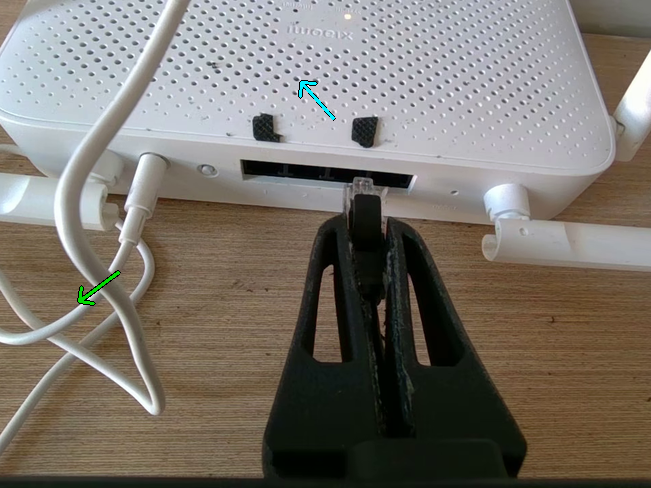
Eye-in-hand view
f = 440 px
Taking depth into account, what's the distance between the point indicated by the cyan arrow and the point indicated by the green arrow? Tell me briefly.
About 100 mm apart.

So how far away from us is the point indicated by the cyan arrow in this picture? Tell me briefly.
About 143 mm.

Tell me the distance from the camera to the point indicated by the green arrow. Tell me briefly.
About 141 mm.

